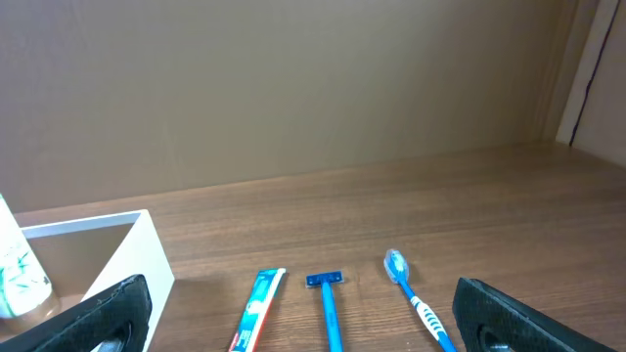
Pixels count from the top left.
- With pixel x growing to the right, is the blue toothbrush at <396, 267>'s x-coordinate smaller or larger than the gripper's in the camera image?
- Larger.
- Would the box at <96, 249> be on the left or right hand side of a person looking over the camera's shoulder?
- Left.
- If the frame stays fixed, which way must the picture move to put the box at <96, 249> in the centre, left or right?
- Right.
- When the toothpaste tube at <268, 278> and the blue toothbrush at <396, 267> are slid together sideways, which edge of the toothpaste tube at <268, 278> makes contact, left or right?
- Right.
